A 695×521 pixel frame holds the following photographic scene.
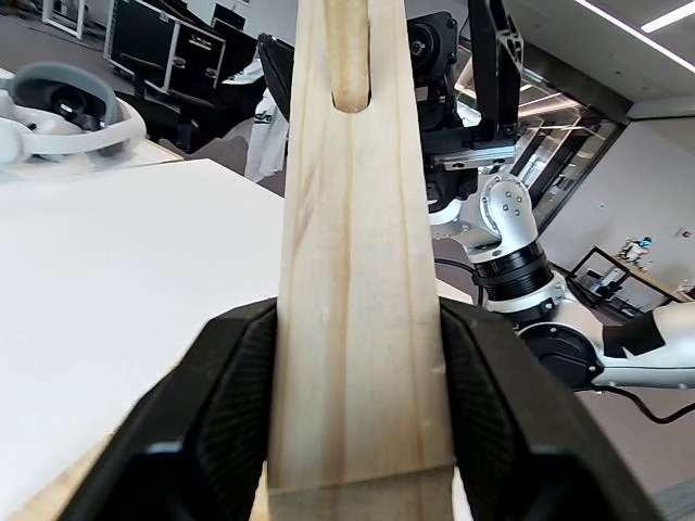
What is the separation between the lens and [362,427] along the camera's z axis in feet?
0.24

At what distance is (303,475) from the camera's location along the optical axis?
0.07 meters

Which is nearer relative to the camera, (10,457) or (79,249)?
(10,457)

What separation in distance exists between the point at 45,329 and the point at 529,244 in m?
0.42

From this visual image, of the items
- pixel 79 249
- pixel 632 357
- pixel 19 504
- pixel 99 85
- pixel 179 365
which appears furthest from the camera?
pixel 99 85

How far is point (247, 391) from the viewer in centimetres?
6.6

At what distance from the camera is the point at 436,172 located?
214 millimetres

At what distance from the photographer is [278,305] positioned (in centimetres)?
8.1

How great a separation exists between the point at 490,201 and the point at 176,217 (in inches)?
16.90

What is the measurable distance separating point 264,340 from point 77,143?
0.55 meters

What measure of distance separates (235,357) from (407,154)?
70mm

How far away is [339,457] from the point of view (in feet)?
0.23

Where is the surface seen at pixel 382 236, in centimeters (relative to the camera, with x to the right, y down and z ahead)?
(0.7, -1.3, 8.6)

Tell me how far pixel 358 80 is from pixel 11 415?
0.936 feet

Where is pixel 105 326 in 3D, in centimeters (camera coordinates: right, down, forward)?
(-22.0, 3.7, 29.1)

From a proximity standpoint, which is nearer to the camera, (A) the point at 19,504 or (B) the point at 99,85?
(A) the point at 19,504

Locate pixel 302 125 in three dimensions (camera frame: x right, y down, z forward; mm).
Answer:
(-15, -47, 96)

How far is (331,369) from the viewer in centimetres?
7.6

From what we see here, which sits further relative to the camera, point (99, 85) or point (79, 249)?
point (99, 85)

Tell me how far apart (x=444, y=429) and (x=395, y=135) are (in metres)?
0.08

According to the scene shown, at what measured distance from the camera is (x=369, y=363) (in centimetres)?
7.6

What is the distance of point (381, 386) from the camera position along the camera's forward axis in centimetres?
7.4

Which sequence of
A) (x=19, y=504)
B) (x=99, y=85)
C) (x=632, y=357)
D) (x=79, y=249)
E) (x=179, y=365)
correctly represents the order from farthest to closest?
(x=99, y=85)
(x=79, y=249)
(x=632, y=357)
(x=19, y=504)
(x=179, y=365)
